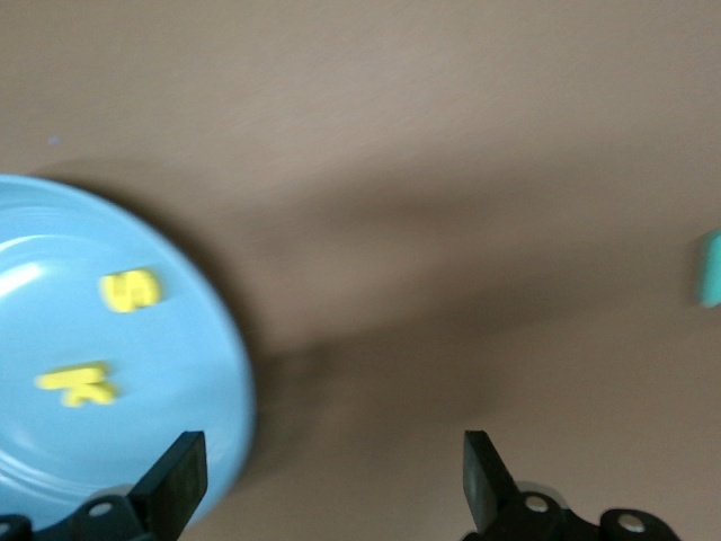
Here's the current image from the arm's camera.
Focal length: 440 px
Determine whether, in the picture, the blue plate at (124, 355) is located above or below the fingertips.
In the picture, the blue plate at (124, 355) is above the fingertips.
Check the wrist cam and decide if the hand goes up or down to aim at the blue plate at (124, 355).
Should be up.
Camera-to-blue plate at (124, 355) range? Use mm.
Estimated at 220 mm.
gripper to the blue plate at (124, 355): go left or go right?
It's left for the blue plate at (124, 355).
